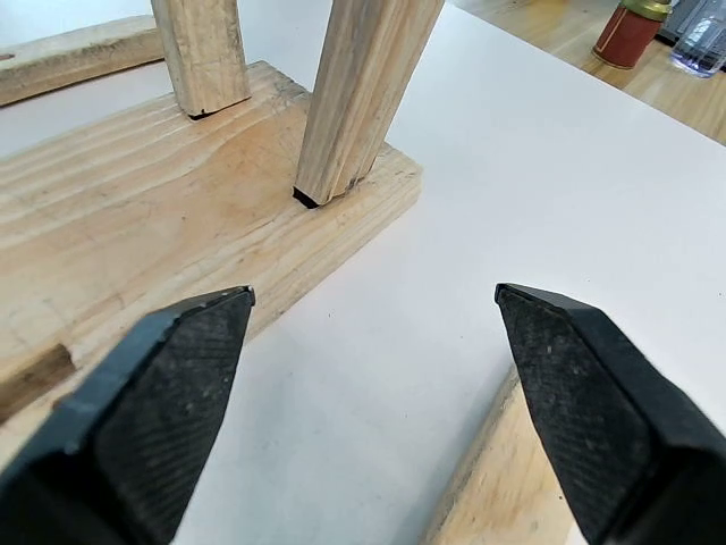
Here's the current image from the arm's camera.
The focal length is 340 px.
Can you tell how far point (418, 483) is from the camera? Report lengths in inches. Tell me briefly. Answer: From where the picture was taken, point (418, 483) is about 5.0 inches away.
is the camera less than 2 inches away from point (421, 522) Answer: No.
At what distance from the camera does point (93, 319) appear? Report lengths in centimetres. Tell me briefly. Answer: From the viewpoint of this photo, point (93, 319) is 12.3 centimetres away.
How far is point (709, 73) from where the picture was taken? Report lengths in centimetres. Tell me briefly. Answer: Relative to the camera, point (709, 73) sits at a depth of 42.0 centimetres.
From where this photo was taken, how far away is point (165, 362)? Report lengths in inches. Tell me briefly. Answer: The camera sees point (165, 362) at a depth of 2.4 inches.
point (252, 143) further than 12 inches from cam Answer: No.
